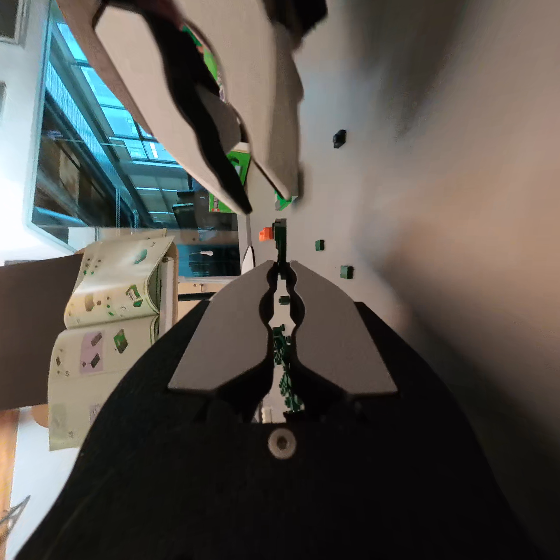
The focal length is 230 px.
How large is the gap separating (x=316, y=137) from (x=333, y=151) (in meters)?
0.03

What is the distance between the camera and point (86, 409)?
0.38 meters

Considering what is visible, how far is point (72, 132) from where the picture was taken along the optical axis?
3740 millimetres

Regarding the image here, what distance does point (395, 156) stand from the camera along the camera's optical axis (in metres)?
0.11

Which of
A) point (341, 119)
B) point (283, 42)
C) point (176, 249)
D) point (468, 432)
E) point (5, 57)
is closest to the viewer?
point (468, 432)

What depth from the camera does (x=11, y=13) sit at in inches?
99.06

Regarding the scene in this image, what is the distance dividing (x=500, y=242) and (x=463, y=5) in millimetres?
80

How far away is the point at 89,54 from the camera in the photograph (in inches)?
4.02

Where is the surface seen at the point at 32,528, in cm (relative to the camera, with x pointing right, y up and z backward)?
(-288.5, -289.9, -274.2)

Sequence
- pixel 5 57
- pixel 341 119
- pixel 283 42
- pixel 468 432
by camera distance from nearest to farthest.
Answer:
pixel 468 432, pixel 283 42, pixel 341 119, pixel 5 57

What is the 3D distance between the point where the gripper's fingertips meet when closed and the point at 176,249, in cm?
42.0

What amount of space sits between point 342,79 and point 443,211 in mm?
117

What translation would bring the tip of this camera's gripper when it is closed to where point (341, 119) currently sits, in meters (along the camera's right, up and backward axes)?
(0.039, 0.092, -0.005)

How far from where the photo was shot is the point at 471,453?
0.05m

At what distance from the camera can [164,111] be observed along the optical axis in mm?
103

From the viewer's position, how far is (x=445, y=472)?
45 mm

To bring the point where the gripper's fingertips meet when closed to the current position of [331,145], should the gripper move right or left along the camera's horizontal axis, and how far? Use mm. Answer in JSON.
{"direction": "right", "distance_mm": 35}

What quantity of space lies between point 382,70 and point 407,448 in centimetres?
15.2

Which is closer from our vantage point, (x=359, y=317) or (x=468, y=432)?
(x=468, y=432)

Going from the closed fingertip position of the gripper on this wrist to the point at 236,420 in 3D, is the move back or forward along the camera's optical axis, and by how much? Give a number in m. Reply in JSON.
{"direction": "back", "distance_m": 0.088}

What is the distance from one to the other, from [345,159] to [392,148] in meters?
0.04

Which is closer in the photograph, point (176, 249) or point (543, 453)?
point (543, 453)

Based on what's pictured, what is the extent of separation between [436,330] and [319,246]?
0.10m

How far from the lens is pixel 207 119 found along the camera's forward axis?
11.0cm

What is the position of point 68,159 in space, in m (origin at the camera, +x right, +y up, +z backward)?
(-3.528, 2.011, -3.917)

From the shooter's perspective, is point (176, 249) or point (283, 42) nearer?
point (283, 42)

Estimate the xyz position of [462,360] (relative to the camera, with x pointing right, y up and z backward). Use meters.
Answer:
(0.064, -0.028, -0.082)
